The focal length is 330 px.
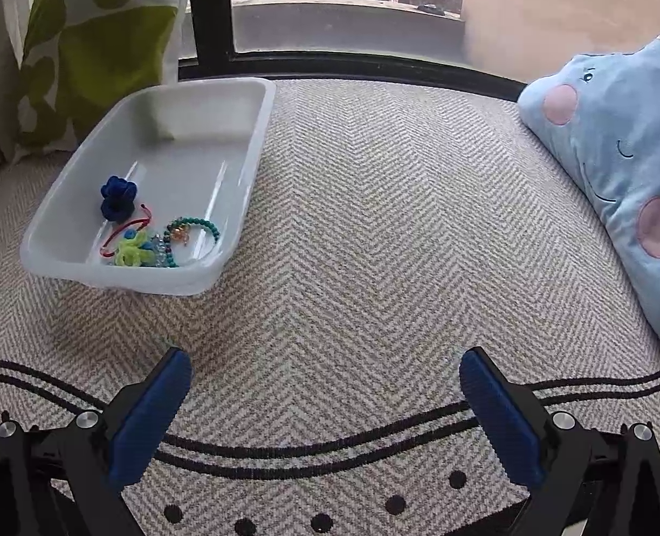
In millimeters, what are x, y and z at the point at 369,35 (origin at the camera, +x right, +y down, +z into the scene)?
(76, -431, 504)

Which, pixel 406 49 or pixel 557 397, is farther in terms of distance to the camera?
pixel 406 49

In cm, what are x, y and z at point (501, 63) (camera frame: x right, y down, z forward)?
(36.4, -42.6, 53.2)

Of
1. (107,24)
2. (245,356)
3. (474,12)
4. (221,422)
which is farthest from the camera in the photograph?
(474,12)

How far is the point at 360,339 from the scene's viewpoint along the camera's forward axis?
0.24m

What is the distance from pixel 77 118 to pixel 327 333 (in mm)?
445

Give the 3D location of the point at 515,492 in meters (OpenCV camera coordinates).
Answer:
(0.135, 0.164, 0.172)

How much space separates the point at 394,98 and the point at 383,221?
0.927ft

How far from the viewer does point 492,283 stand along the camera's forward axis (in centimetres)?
27.9

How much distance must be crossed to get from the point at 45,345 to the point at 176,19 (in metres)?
0.44

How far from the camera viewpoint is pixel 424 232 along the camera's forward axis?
0.31m

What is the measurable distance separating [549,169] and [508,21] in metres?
0.36

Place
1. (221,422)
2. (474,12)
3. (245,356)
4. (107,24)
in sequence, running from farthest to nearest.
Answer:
(474,12)
(107,24)
(245,356)
(221,422)

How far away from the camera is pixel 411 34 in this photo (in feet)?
1.64

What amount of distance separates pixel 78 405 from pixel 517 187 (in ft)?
1.69

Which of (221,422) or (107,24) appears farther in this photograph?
(107,24)

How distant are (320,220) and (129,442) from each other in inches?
10.57

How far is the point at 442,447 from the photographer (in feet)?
0.65

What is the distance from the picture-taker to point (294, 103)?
0.45 meters

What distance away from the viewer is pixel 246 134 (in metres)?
0.38

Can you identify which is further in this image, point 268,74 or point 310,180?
point 268,74

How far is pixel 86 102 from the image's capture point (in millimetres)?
310

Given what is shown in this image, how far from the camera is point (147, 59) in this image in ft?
1.06
